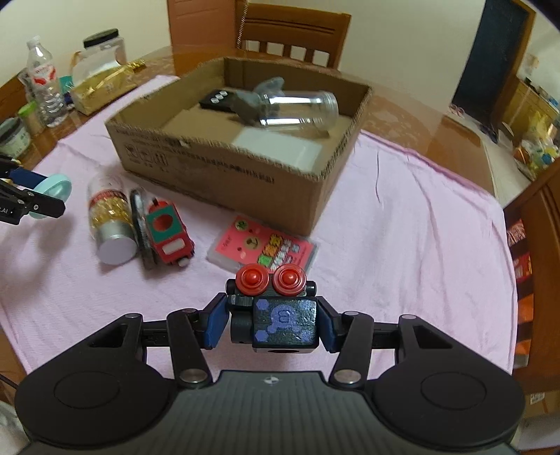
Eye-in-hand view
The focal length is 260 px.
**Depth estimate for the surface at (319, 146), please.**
About 23.1 cm.

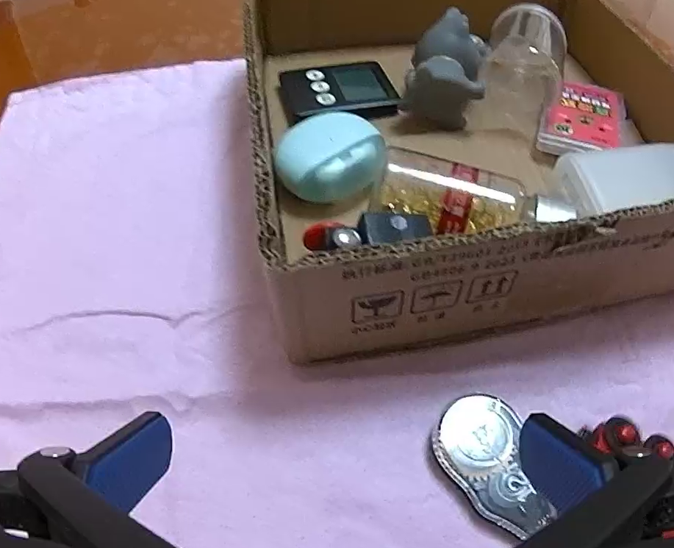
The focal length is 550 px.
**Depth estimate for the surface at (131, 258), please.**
About 28.1 cm.

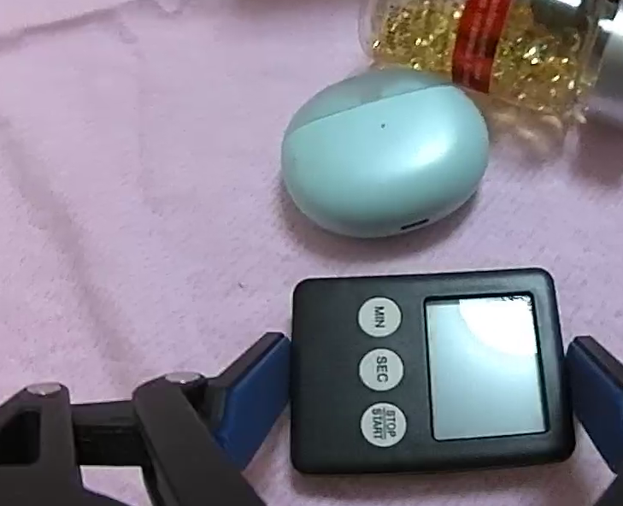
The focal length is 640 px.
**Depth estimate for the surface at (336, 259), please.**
About 18.1 cm.

